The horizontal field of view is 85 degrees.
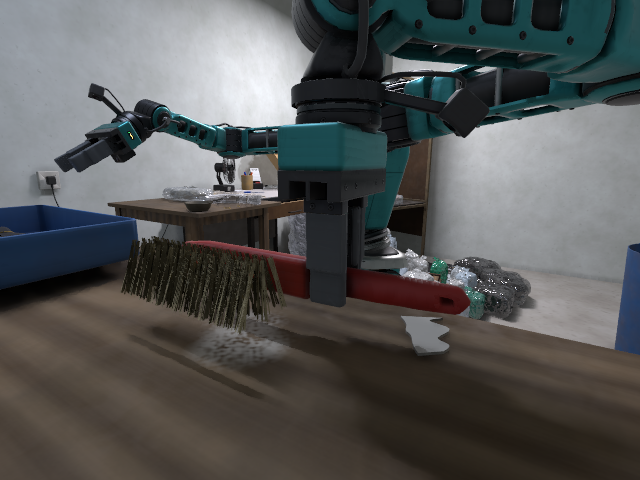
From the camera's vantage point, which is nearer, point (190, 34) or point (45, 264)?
point (45, 264)

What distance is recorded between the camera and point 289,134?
228 millimetres

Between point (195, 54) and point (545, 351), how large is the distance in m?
2.587

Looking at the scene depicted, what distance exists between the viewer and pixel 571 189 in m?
2.929

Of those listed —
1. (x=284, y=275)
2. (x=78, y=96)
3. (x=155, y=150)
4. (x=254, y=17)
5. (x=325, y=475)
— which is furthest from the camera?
(x=254, y=17)

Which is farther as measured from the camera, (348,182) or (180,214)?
(180,214)

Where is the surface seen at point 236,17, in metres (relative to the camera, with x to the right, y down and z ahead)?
(-0.609, -1.623, 2.532)

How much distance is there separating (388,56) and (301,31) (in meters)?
0.539

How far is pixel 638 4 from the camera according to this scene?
0.260m

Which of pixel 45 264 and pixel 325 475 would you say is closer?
pixel 325 475

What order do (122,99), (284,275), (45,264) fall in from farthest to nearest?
1. (122,99)
2. (45,264)
3. (284,275)

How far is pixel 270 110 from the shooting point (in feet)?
9.726

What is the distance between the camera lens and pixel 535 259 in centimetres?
315.9

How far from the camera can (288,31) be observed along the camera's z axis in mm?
3040

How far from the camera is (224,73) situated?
8.201 feet

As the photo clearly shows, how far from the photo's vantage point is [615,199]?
9.155 ft

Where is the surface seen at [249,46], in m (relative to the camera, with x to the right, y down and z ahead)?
(-0.543, -1.490, 2.673)

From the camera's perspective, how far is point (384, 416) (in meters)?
0.211

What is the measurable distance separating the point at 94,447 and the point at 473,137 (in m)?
3.595

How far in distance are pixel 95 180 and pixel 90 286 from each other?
5.700 feet

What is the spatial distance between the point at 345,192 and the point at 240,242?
261.2 cm

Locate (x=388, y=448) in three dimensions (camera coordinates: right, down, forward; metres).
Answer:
(0.037, 0.112, 0.187)

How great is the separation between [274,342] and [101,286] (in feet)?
0.872
